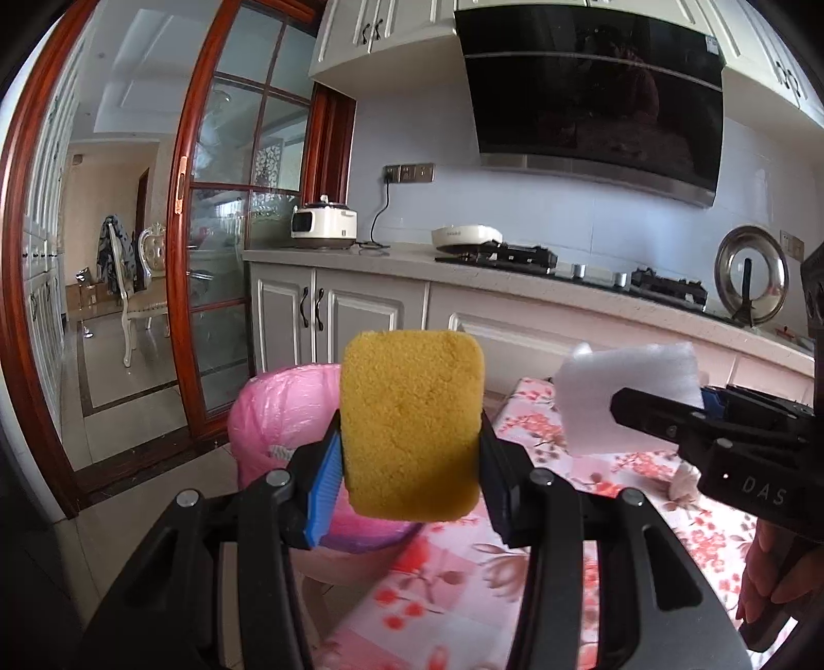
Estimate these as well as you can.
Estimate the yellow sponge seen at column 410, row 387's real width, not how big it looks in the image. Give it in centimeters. approximately 4.6 cm
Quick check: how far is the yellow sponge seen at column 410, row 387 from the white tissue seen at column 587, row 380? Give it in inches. approximately 4.1 in
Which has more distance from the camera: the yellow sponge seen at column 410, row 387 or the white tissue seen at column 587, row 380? the white tissue
